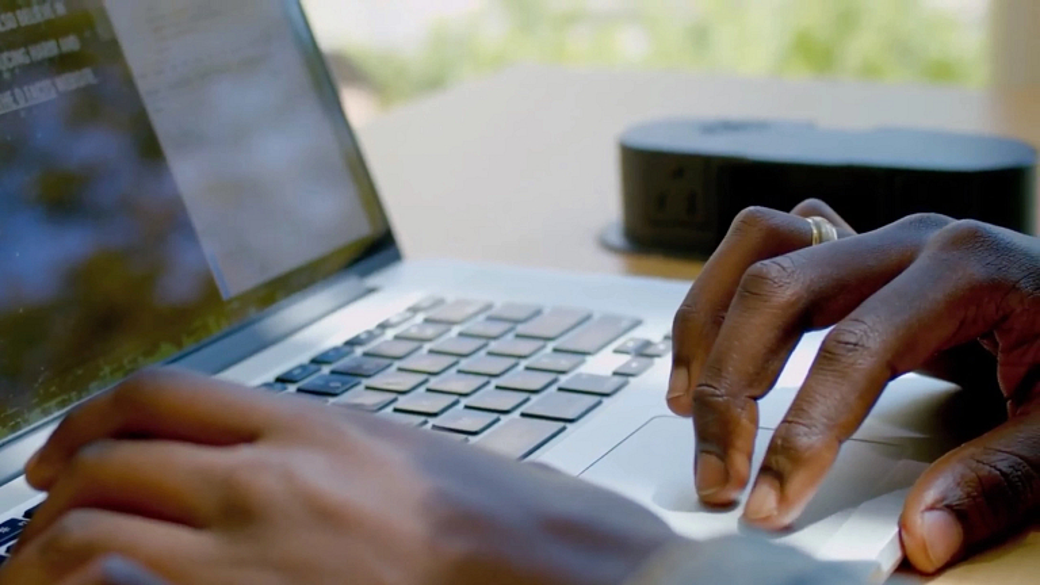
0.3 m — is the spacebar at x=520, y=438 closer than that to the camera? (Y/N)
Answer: N.
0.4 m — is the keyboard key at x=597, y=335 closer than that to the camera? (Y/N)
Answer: N.
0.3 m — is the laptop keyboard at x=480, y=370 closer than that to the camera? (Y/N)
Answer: N.
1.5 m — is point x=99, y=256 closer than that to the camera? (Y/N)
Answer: Y.
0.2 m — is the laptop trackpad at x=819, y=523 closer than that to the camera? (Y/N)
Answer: N.
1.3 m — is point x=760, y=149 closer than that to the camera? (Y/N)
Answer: Y.
